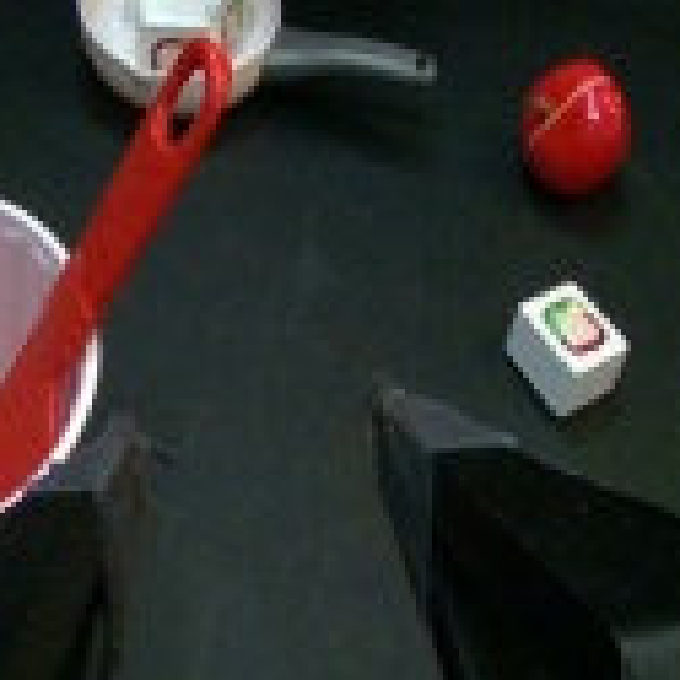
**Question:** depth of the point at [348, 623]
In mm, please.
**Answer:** 333 mm

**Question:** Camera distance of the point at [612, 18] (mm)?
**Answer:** 606 mm

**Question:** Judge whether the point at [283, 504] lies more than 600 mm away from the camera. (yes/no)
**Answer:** no

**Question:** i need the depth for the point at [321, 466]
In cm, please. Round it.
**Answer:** 37 cm

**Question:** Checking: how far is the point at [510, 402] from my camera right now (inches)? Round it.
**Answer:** 16 in

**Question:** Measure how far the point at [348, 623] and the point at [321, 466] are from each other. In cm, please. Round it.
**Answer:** 6 cm

